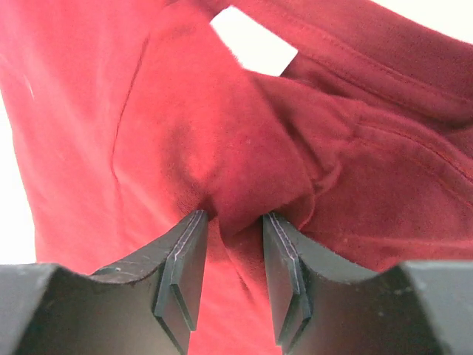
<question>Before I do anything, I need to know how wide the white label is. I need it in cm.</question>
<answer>1.7 cm</answer>
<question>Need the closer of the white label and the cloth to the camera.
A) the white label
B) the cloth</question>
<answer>A) the white label</answer>
